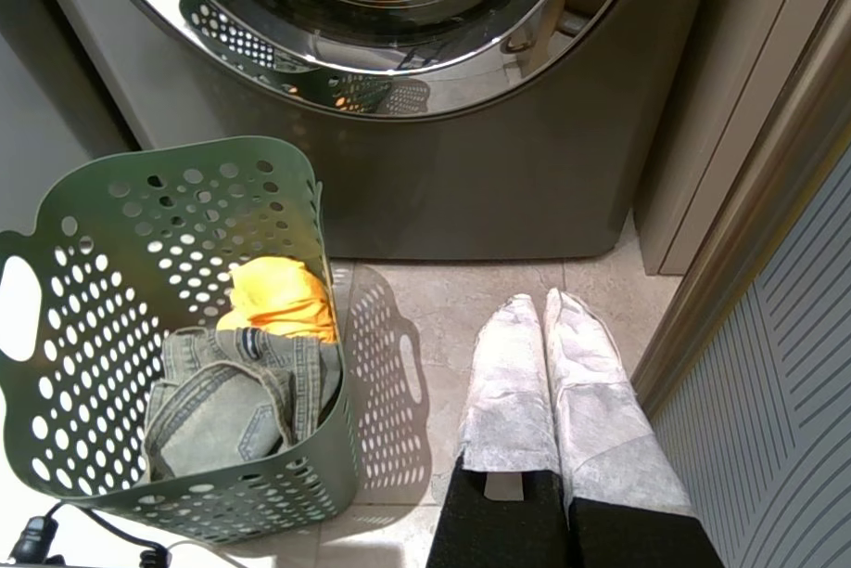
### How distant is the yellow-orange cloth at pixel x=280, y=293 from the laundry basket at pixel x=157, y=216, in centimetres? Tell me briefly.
Straight line: 16.4 centimetres.

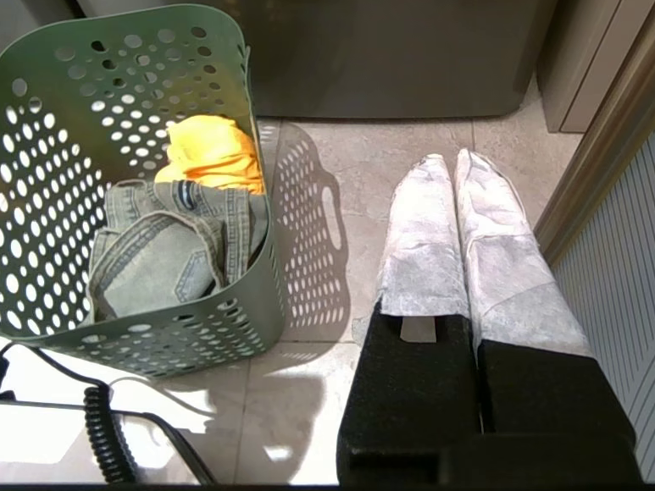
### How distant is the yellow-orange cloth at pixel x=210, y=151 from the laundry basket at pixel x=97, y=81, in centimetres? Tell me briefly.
Straight line: 16.3 centimetres.

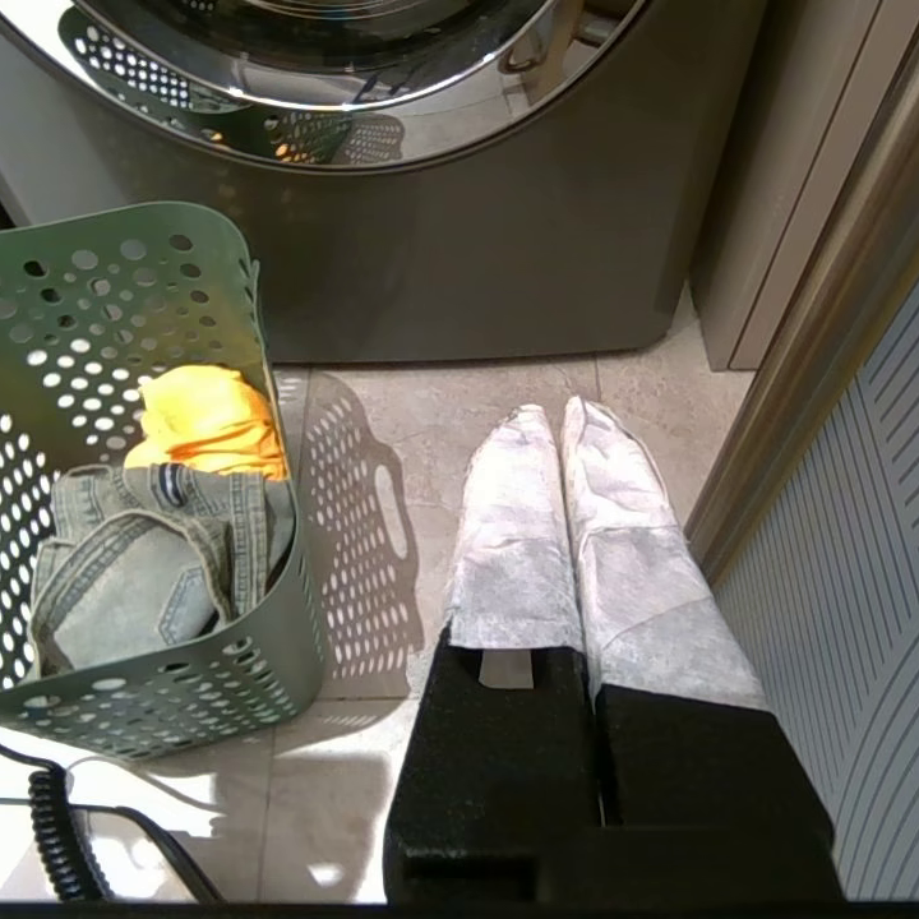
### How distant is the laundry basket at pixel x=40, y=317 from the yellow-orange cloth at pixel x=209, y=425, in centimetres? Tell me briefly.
Straight line: 16.8 centimetres.

